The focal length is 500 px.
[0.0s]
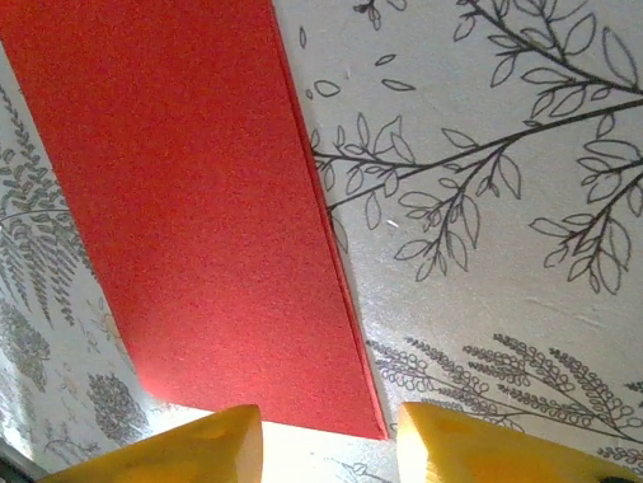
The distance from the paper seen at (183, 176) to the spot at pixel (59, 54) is 5.1 centimeters.
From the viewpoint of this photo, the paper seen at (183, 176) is 11.9 centimeters away.
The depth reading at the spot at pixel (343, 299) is 10.7 centimeters.
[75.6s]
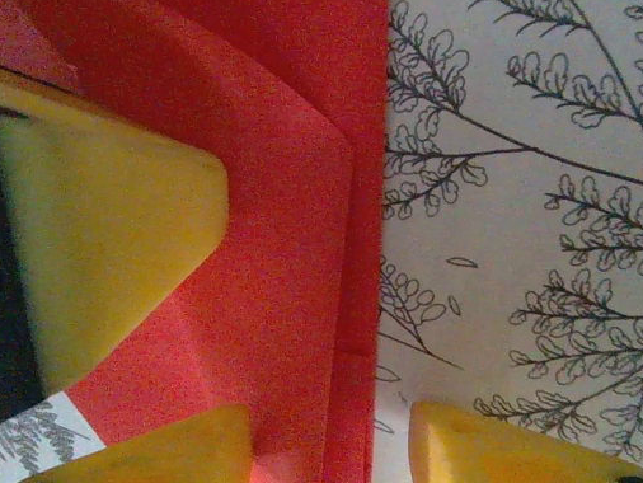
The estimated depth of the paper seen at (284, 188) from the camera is 8.8 centimeters.
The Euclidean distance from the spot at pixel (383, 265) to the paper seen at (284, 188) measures 2.2 centimeters.
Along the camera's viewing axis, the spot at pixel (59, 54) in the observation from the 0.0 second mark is 13.1 centimeters out.
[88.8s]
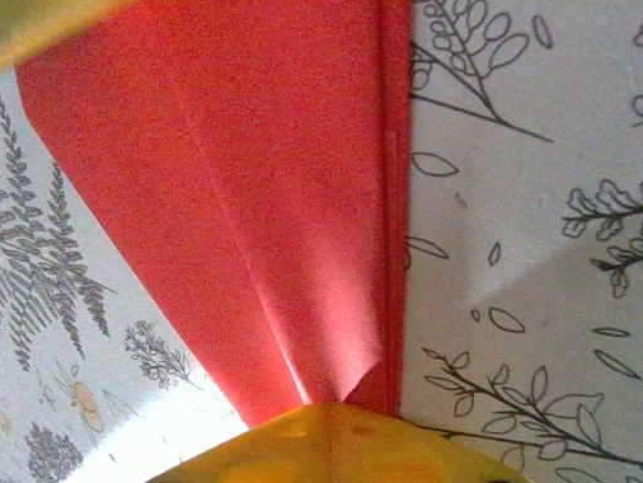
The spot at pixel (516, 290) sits 6.6 centimeters from the camera.
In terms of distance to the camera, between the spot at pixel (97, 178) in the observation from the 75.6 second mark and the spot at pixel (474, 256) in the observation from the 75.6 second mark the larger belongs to the spot at pixel (474, 256) in the observation from the 75.6 second mark.
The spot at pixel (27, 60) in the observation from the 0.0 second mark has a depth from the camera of 14.2 centimeters.
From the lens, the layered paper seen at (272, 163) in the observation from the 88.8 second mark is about 7.9 centimeters away.
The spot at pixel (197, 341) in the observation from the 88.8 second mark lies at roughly 10.8 centimeters from the camera.
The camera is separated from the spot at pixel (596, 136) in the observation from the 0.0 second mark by 6.7 centimeters.
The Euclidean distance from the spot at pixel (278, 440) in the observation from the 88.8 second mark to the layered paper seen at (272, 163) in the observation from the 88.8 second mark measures 4.3 centimeters.
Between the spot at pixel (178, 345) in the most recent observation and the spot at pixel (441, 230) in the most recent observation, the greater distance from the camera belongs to the spot at pixel (178, 345) in the most recent observation.
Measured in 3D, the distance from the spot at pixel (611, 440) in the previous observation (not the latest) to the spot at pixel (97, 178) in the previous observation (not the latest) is 9.0 centimeters.
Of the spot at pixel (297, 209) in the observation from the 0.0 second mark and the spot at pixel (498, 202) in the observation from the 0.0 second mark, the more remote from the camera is the spot at pixel (297, 209) in the observation from the 0.0 second mark.
